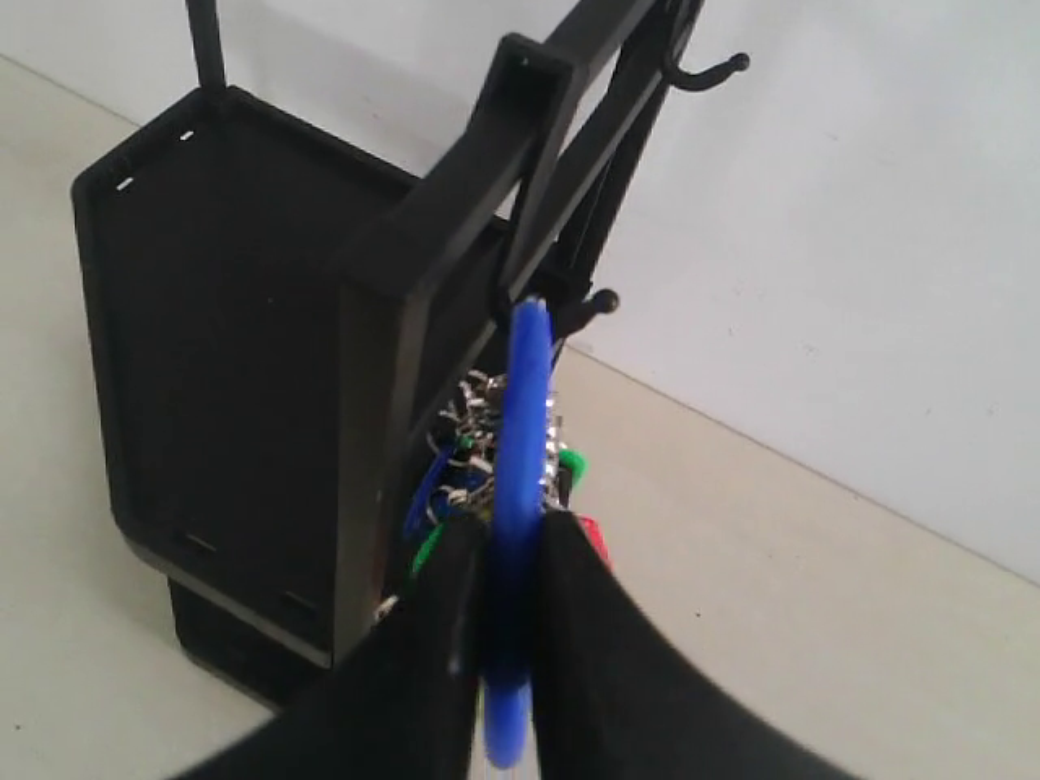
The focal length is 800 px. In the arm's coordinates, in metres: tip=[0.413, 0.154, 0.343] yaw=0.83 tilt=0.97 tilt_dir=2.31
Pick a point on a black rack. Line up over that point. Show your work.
Black rack: at (294, 296)
Where the gripper would land: (514, 569)
Offset right in the picture ≈ -0.075 m
Offset up in the picture ≈ 0.194 m
Picture right, in the arm's axes = (cos(yaw), sin(yaw)) = (cos(0.83), sin(0.83)) = (0.675, 0.738)
Picture up, in the arm's axes = (-sin(yaw), cos(yaw)) = (-0.738, 0.675)
Move = offset right * picture right + offset up * picture up = -0.075 * (0.675, 0.738) + 0.194 * (-0.738, 0.675) = (-0.194, 0.076) m
Target = tip + move = (0.413, 0.154) + (-0.194, 0.076) = (0.219, 0.230) m
Length of the move = sqrt((-0.194)^2 + 0.076^2) = 0.208 m
Lined up already (within 0.02 m)? 0.208 >= 0.02, so no
